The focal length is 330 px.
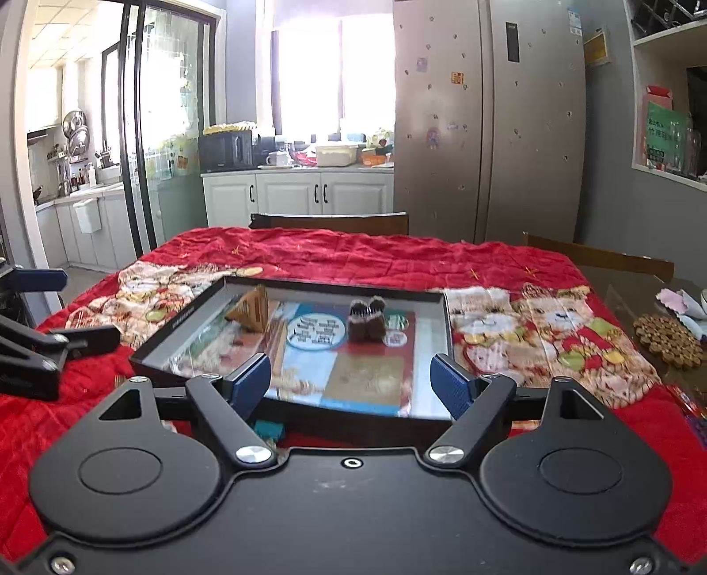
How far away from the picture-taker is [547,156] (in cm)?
122.8

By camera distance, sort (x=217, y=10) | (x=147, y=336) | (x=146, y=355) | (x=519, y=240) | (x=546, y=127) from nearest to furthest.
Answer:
1. (x=146, y=355)
2. (x=147, y=336)
3. (x=546, y=127)
4. (x=519, y=240)
5. (x=217, y=10)

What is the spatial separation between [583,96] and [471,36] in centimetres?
58.4

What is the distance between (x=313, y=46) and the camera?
1.98 metres

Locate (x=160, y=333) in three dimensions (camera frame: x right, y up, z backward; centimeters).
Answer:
(-22.4, -6.4, -33.5)

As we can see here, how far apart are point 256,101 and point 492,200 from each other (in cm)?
182.9

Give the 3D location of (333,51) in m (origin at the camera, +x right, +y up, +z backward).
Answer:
(-0.129, 1.634, -1.969)

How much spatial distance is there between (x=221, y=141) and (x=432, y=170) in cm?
144.8

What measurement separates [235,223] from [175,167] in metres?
0.63

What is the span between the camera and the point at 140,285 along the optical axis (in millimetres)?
522

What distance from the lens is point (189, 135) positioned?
205.2 cm

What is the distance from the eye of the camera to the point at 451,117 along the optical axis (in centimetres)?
127.7

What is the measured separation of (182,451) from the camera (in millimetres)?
51

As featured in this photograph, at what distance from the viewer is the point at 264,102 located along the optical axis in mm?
2178

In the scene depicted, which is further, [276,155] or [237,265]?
[276,155]

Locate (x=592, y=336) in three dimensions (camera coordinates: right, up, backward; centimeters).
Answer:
(32.7, -7.9, -35.5)

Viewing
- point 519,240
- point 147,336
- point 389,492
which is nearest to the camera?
point 389,492

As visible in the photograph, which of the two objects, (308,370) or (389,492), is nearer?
(389,492)

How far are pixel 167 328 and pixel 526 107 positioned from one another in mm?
1524

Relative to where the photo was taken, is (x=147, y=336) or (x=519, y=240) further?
(x=519, y=240)

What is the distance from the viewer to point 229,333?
38.9cm

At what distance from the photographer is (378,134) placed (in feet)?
6.28

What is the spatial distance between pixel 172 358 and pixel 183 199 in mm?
2159
